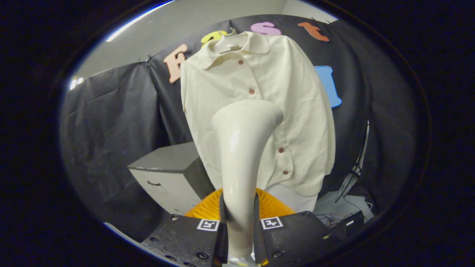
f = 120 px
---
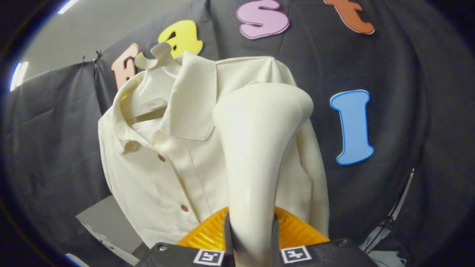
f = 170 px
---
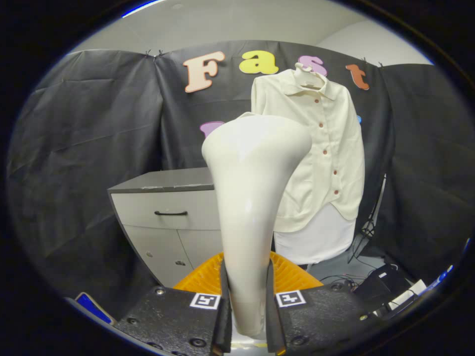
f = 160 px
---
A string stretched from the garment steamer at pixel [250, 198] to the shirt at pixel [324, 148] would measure 46.2 cm.
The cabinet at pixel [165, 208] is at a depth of 45.7 cm.
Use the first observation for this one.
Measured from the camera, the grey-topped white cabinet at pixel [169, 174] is 34.3 cm away.
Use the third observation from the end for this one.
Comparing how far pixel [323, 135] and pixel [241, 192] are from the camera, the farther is pixel [323, 135].
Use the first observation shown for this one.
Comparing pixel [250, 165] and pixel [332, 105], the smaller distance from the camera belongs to pixel [250, 165].
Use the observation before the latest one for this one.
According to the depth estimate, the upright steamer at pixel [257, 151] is 11.1 cm from the camera.
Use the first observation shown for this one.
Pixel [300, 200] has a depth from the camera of 32.4 cm.
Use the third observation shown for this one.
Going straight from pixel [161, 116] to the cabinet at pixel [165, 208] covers 63.9 cm.
